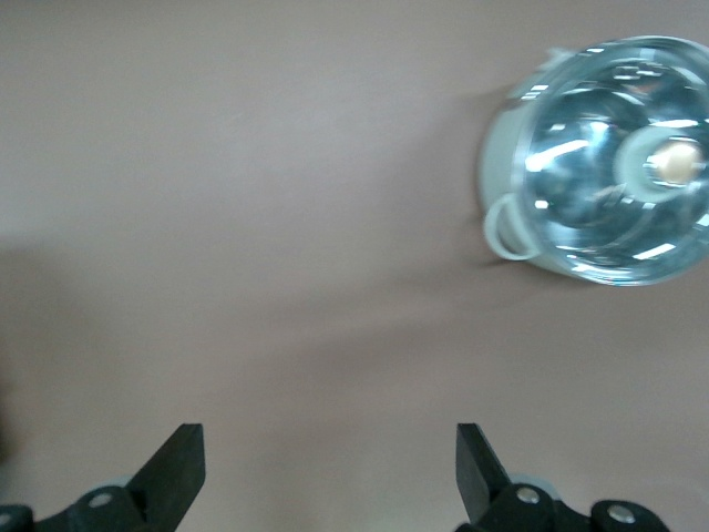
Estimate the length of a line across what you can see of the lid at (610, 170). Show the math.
Real size ~ 23.7 cm
Opposite edges: (610, 42), (610, 283)
Size in pixels = 283 - 42 = 241 px
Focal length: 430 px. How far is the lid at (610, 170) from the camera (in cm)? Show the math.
Distance from the camera = focal length * real size / size in pixels = 430 * 23.7 / 241 = 42.3 cm
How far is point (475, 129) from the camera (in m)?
0.540
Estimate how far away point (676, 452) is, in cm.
62.4
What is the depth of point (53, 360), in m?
0.579
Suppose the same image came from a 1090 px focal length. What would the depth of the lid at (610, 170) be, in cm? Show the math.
Distance from the camera = focal length * real size / size in pixels = 1090 * 23.7 / 241 = 107.2 cm
